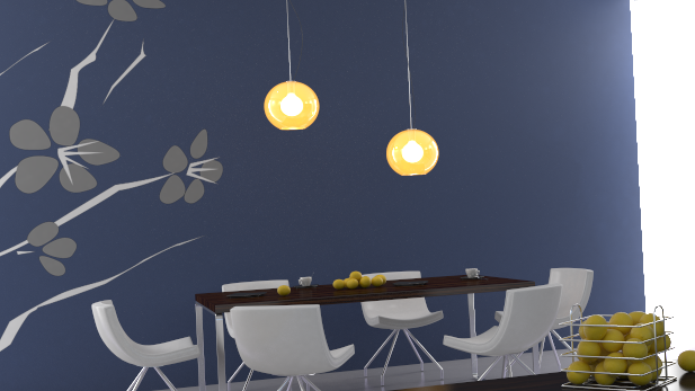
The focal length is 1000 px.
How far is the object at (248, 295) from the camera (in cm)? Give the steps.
Endpoints: (226, 295), (266, 294)
Physical span ≈ 25.8 cm
Span in the image = √((266 − 226)² + (295 − 294)²) = 40 px
Distance = focal length × physical span / span in the image = 1000 × 25.8 / 40 = 645.0 cm
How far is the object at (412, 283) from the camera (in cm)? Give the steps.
Endpoints: (393, 283), (428, 281)
Physical span ≈ 23.7 cm
Span in the image = √((428 − 393)² + (283 − 281)²) = 35 px
Distance = focal length × physical span / span in the image = 1000 × 23.7 / 35 = 677.1 cm
